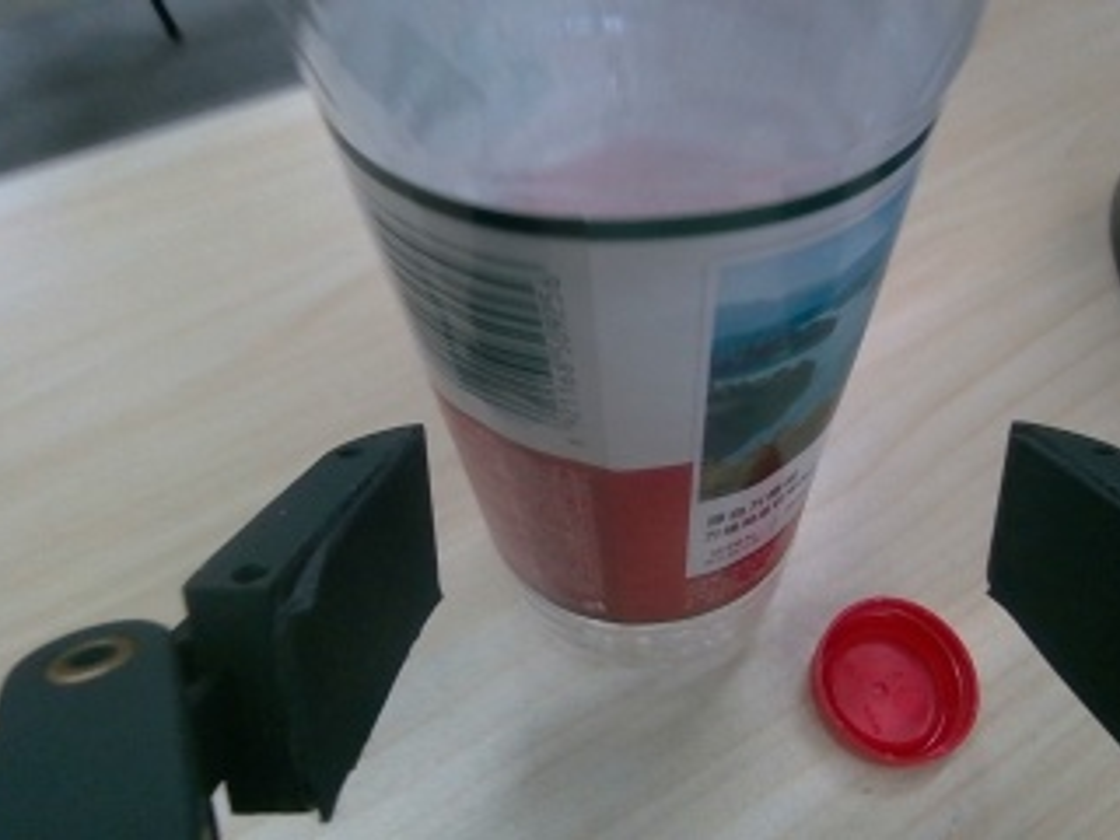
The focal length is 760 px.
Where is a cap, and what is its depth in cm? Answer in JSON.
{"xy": [894, 677], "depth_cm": 16.3}
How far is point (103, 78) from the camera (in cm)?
141.8
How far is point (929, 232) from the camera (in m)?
0.24
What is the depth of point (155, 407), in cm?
20.4
